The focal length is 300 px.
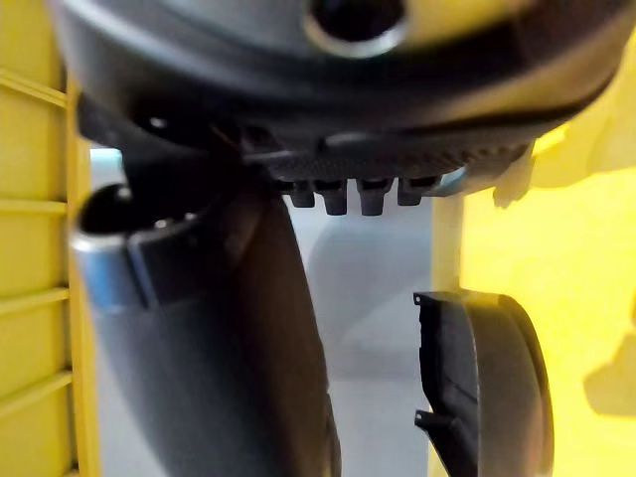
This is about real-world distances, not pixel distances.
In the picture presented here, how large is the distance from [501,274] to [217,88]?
0.769 ft

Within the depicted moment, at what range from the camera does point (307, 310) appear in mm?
72

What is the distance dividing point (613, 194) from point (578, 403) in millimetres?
96

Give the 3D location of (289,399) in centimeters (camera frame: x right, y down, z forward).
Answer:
(-0.7, 3.3, 6.4)

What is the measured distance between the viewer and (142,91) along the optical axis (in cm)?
4.9

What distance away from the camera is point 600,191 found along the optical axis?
5.17 inches

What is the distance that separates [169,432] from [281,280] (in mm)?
34

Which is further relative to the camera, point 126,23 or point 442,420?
point 442,420

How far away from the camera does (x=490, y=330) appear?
0.587 feet

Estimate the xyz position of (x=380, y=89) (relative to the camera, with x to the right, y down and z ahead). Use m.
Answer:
(0.009, -0.024, 0.047)

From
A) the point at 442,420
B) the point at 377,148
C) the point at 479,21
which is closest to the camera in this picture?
the point at 479,21

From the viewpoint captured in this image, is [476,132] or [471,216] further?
[471,216]

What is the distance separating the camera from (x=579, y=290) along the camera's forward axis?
143mm

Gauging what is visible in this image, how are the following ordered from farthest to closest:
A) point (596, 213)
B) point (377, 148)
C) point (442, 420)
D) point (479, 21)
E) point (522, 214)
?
point (442, 420)
point (522, 214)
point (596, 213)
point (377, 148)
point (479, 21)

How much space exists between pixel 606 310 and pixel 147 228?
0.553 feet

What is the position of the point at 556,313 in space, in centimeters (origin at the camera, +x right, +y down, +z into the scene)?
(12.3, 3.7, 16.0)

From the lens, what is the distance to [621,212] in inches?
4.74

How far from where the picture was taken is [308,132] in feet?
0.18

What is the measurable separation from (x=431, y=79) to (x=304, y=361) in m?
0.06

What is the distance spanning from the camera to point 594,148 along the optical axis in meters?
0.14

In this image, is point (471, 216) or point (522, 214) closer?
point (522, 214)

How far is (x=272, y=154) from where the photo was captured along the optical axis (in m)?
0.06

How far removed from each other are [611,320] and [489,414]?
0.08m
